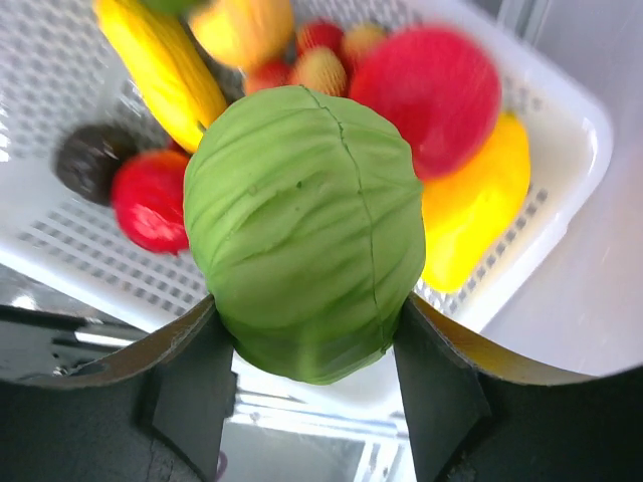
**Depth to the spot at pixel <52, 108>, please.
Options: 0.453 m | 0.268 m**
0.268 m

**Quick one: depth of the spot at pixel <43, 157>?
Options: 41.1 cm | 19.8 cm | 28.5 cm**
28.5 cm

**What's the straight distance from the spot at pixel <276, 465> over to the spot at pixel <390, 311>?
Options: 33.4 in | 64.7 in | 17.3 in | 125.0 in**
17.3 in

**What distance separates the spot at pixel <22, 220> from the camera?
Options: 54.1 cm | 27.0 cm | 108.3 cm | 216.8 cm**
27.0 cm

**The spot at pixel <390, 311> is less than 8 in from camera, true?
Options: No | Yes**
Yes

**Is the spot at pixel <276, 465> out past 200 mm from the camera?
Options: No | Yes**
Yes

